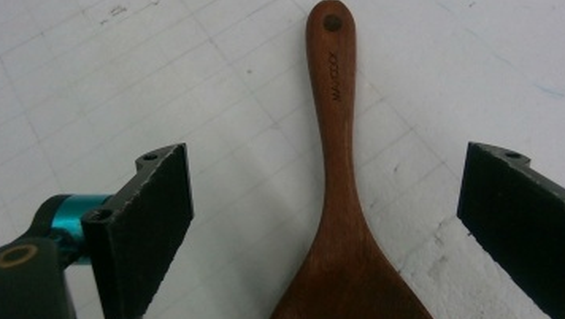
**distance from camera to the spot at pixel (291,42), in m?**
0.171 metres

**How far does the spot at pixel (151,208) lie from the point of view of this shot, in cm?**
7.4 centimetres

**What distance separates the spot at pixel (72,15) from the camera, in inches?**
7.3 inches

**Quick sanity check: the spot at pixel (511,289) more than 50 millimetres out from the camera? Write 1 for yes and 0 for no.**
1

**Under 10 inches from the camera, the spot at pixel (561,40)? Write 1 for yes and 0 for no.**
1

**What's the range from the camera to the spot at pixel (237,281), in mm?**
138 millimetres

